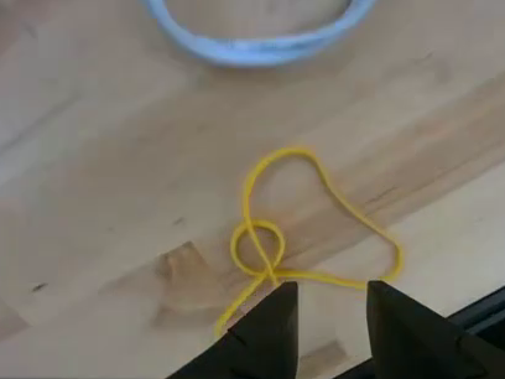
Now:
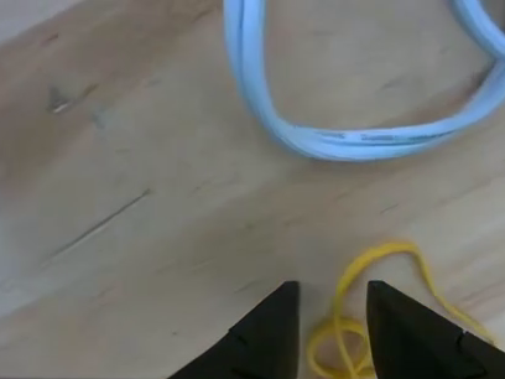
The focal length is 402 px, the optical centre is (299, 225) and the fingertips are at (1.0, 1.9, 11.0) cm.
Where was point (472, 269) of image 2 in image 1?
[366, 175]
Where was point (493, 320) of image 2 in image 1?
[396, 224]
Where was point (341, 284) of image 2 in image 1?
[246, 185]
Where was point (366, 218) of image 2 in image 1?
[264, 125]
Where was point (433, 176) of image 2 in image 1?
[319, 86]
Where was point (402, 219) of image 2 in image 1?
[296, 127]
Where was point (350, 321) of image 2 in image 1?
[261, 221]
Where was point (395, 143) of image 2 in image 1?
[283, 49]
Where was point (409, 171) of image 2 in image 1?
[296, 80]
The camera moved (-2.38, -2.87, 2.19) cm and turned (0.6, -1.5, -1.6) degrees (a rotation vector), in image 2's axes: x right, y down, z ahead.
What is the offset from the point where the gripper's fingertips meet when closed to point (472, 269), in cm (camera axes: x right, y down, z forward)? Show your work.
In image 1: (366, 175)
Lens distortion: small
Without the rotation = (366, 175) rotated by (-0.6, 1.5, 1.6) degrees = (378, 181)
Parallax in x = 378 - 472 = -94 px
Pixels from centre = 378 - 299 = 79 px
Depth = (focal length * move right - pixels from centre * move ahead) / parallax = (402 * (-2.38) - 79 * 2.19) / (-94) = (-956.76 - 173.01) / (-94) = -1129.77 / (-94) = 12.0 cm
Right of the camera = (x - centre x) * depth / focal length = (472 - 299) * 12.0 / 402 = 5.2 cm
Down from the camera = (y - centre y) * depth / focal length = (269 - 225) * 12.0 / 402 = 1.3 cm
Offset = (right, down, depth) - fingertips = (5.2, 1.3, 12.0) - (1.0, 1.9, 11.0) = (4.2, -0.6, 1.0) cm
If I closed now, would that point be between the fingertips? maybe
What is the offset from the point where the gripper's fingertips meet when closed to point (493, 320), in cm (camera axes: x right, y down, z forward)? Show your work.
In image 1: (396, 224)
Lens distortion: small
Without the rotation = (396, 224) rotated by (-0.6, 1.5, 1.6) degrees = (407, 231)
Parallax in y = 231 - 320 = -89 px
Pixels from centre = 231 - 225 = 6 px
Depth = (focal length * move down - pixels from centre * move ahead) / parallax = (402 * (-2.87) - 6 * 2.19) / (-89) = (-1153.74 - 13.14) / (-89) = -1166.88 / (-89) = 13.1 cm
Right of the camera = (x - centre x) * depth / focal length = (493 - 299) * 13.1 / 402 = 6.3 cm
Down from the camera = (y - centre y) * depth / focal length = (320 - 225) * 13.1 / 402 = 3.1 cm
Offset = (right, down, depth) - fingertips = (6.3, 3.1, 13.1) - (1.0, 1.9, 11.0) = (5.3, 1.2, 2.1) cm
If I closed now, would that point be between the fingertips? no
